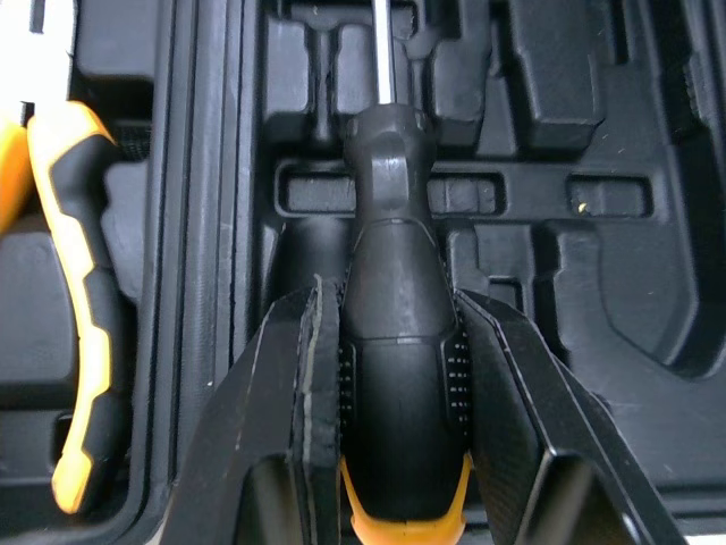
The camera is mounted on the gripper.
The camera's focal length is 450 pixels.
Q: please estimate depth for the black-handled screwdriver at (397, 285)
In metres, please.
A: 0.081 m
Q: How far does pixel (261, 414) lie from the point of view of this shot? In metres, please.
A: 0.058 m
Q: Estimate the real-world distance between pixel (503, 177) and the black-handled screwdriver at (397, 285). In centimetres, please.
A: 7.0 cm
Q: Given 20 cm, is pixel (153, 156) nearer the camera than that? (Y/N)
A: Y
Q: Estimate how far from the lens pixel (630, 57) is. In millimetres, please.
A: 141 mm
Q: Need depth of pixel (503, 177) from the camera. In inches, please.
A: 5.2 in
